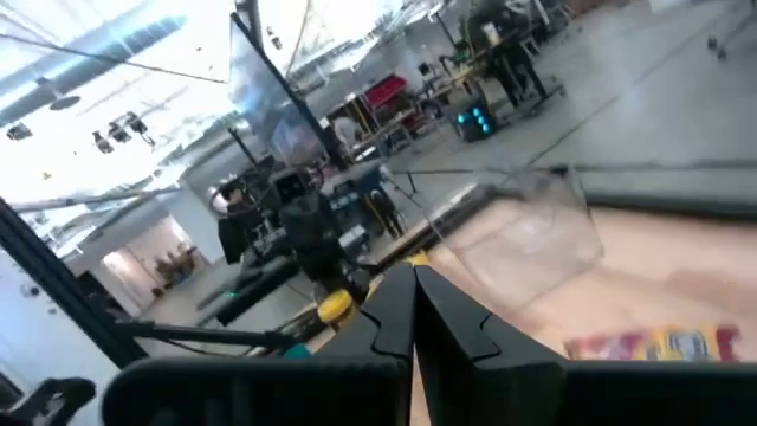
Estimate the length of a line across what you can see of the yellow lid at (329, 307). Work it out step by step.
Real size ~ 4.7 cm
Edge pixels: (319, 315), (349, 295)
Size in pixels = sqrt((349 - 319)**2 + (315 - 295)**2) = 36 px
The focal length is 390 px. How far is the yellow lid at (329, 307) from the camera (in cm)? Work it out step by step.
Distance = focal length * real size / size in pixels = 390 * 4.7 / 36 = 50.9 cm
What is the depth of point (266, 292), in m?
1.250
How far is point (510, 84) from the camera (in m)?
4.031
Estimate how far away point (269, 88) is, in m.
1.243
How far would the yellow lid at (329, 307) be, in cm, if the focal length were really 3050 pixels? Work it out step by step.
Distance = focal length * real size / size in pixels = 3050 * 4.7 / 36 = 398.2 cm
